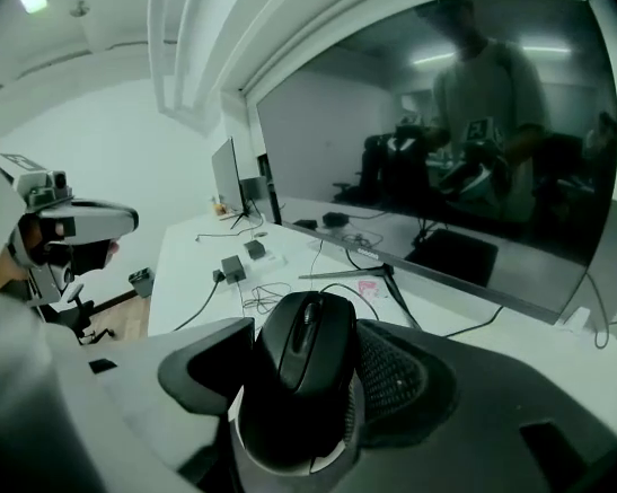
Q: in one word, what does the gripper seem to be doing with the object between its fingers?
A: holding
Q: Say whether point (168, 217) is located less than 30 inches from the camera that shot this.
A: no
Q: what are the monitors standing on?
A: the monitors are standing on a white desk.
Q: For this photo, is point (358, 210) or point (254, 121) closer to the camera?
A: point (358, 210)
Q: How much distance separates the camera from the computer mouse seen at (305, 388)? Give it in inches. A rough figure will do.
A: 3 inches
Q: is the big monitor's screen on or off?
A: it looks off
Q: For the log: distance between point (168, 217) and the computer mouse seen at (305, 388)? Give it in inches. A rough figure will do.
A: 94 inches
